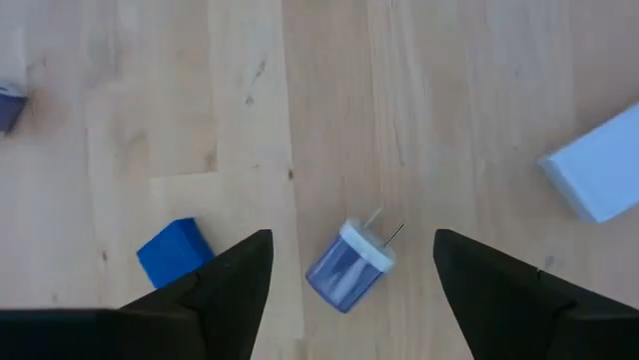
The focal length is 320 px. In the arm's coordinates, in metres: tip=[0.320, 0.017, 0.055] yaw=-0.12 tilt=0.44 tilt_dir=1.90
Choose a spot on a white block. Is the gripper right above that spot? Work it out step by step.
White block: pixel (599, 170)
Spot straight below the gripper: (360, 229)
Gap right in the picture ≈ 0.097 m
Gap up in the picture ≈ 0.025 m
Picture right, in the arm's axes = (cos(yaw), sin(yaw)) = (cos(-0.12), sin(-0.12)) = (0.993, -0.120)
Picture up, in the arm's axes = (-sin(yaw), cos(yaw)) = (0.120, 0.993)
Move = gap right × picture right + gap up × picture up = 0.097 × (0.993, -0.120) + 0.025 × (0.120, 0.993) = (0.099, 0.013) m
New position = tip + move = (0.320, 0.017) + (0.099, 0.013) = (0.419, 0.030) m
Distance to move = √(0.099² + 0.013²) = 0.100 m
Lined up (within 0.02 m)? 0.100 ≥ 0.02, so no
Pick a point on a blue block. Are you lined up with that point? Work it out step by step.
Blue block: pixel (172, 253)
Spot straight below the gripper: (360, 229)
Gap right in the picture ≈ -0.104 m
Gap up in the picture ≈ -0.017 m
Picture right, in the arm's axes = (cos(yaw), sin(yaw)) = (cos(-0.12), sin(-0.12)) = (0.993, -0.120)
Picture up, in the arm's axes = (-sin(yaw), cos(yaw)) = (0.120, 0.993)
Move = gap right × picture right + gap up × picture up = -0.104 × (0.993, -0.120) + (-0.017) × (0.120, 0.993) = (-0.105, -0.004) m
New position = tip + move = (0.320, 0.017) + (-0.105, -0.004) = (0.215, 0.013) m
Distance to move = √((-0.105)² + (-0.004)²) = 0.105 m
Lined up (within 0.02 m)? 0.105 ≥ 0.02, so no
